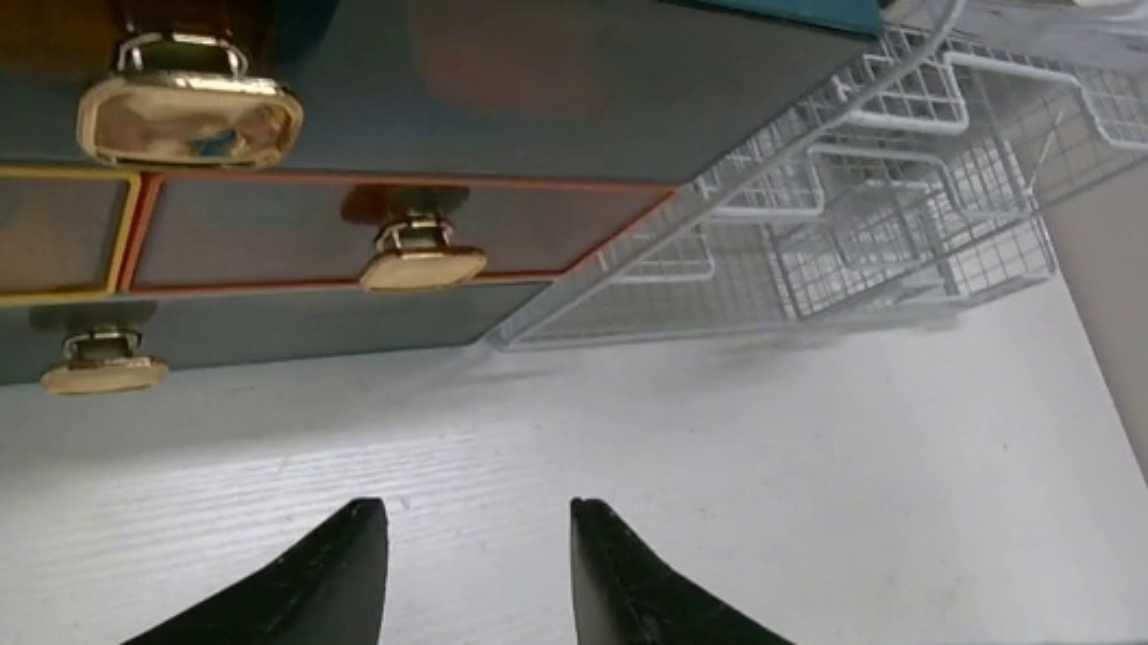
### Which would a tape measure from the camera show a smaller reading for, the gold drawer handle at pixel [181, 103] or the shiny gold handle at pixel [103, 364]?
1) the gold drawer handle
2) the shiny gold handle
1

### Which side of the image centre is crowded by the shiny gold handle at pixel [103, 364], left or right?
1) right
2) left
2

### If someone looks at a mirrored copy of this photo, which side, left or right, should they search for the shiny gold handle at pixel [103, 364]?
1) right
2) left
1

### Leaving out the nearer of the shiny gold handle at pixel [103, 364] and the gold drawer handle at pixel [181, 103] to the camera, is the gold drawer handle at pixel [181, 103] the one left?
1) yes
2) no
2

